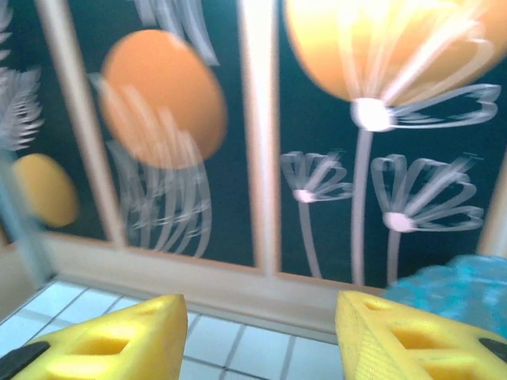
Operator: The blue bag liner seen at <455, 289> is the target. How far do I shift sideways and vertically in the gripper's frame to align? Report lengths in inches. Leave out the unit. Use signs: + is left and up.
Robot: [-7.7, -5.8]
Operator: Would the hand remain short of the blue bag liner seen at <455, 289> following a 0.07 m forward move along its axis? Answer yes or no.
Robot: Yes
